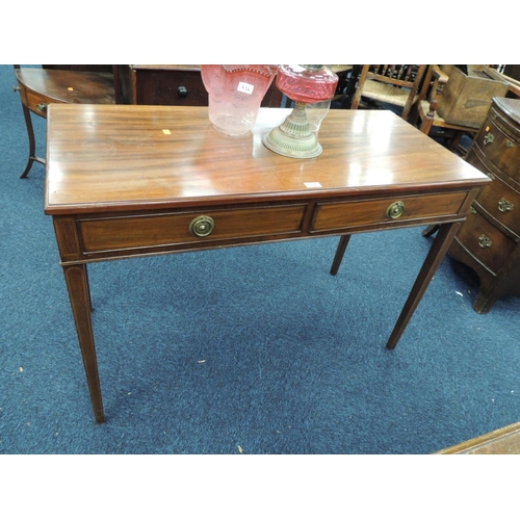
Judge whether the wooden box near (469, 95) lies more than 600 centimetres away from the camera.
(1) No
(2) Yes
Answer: (1)
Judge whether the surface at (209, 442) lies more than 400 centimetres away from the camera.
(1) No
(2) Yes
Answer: (1)
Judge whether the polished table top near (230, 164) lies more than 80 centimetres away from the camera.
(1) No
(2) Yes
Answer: (2)
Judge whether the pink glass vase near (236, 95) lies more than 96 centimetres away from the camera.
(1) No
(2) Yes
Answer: (2)
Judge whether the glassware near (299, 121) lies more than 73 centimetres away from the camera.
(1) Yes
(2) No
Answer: (1)
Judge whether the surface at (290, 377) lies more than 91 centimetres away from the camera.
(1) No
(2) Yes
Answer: (2)
